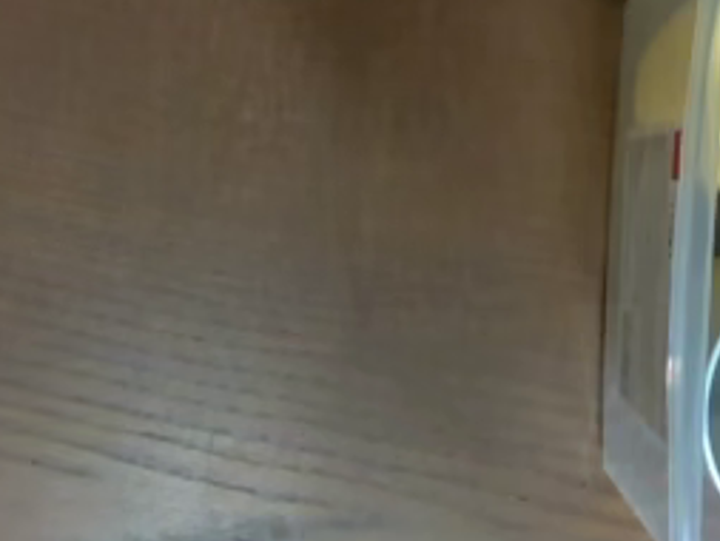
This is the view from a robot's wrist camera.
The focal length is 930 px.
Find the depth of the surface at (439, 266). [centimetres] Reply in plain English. Measured from the camera, the surface at (439, 266) is 29.4 centimetres away.
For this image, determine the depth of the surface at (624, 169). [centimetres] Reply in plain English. The range from the camera to the surface at (624, 169) is 28.5 centimetres.
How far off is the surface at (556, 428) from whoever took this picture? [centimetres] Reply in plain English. The surface at (556, 428) is at a depth of 30.1 centimetres.
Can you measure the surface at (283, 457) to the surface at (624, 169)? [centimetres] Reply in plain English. The surface at (624, 169) lies at a distance from the surface at (283, 457) of about 14.1 centimetres.
